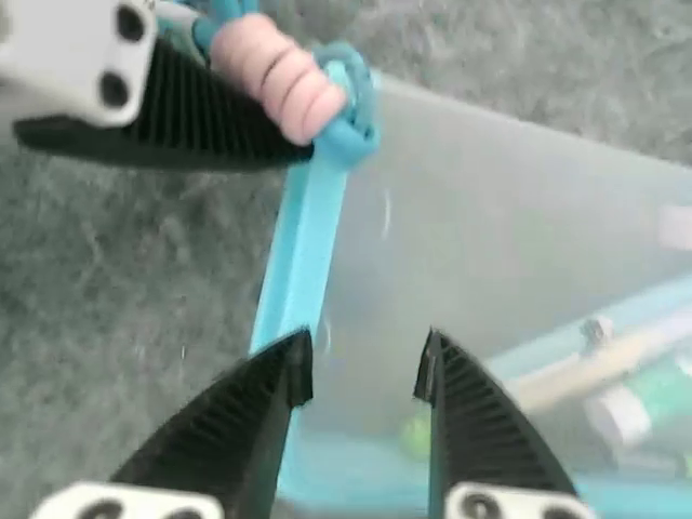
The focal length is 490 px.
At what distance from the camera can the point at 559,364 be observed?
0.193 m

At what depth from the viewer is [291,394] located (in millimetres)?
120

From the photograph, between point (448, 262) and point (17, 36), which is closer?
point (17, 36)

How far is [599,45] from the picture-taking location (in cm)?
19.4

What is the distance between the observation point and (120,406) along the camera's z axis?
0.169 metres

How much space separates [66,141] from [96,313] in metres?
0.086

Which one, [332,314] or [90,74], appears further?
[332,314]

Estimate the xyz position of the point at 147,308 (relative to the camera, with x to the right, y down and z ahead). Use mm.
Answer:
(-72, 17, 170)

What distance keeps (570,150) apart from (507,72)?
1.54 inches

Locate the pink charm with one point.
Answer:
(284,77)

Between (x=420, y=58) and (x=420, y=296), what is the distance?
0.294 feet

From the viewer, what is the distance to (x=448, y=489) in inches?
3.04

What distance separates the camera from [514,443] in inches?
3.55

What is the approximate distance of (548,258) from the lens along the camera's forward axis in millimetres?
192

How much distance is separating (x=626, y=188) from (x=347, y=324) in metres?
0.124

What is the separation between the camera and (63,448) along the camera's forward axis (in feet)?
0.546

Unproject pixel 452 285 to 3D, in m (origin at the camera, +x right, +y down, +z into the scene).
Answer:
(0.037, 0.010, 0.186)

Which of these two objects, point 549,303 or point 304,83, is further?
point 549,303
